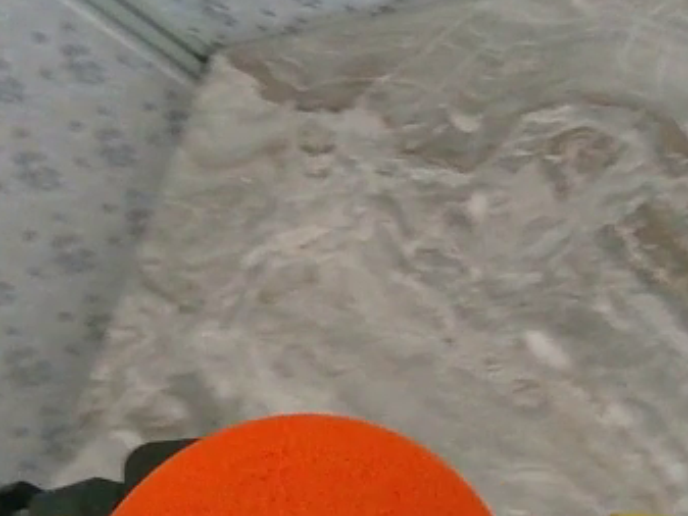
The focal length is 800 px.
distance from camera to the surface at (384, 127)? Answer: ~0.602 m
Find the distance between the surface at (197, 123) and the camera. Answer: ~0.777 m
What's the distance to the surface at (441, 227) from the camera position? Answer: ~0.528 m
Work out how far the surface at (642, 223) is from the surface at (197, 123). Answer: ~0.471 m
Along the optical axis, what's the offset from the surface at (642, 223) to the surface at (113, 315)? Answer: ~0.375 m
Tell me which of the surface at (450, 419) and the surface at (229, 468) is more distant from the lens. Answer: the surface at (450, 419)
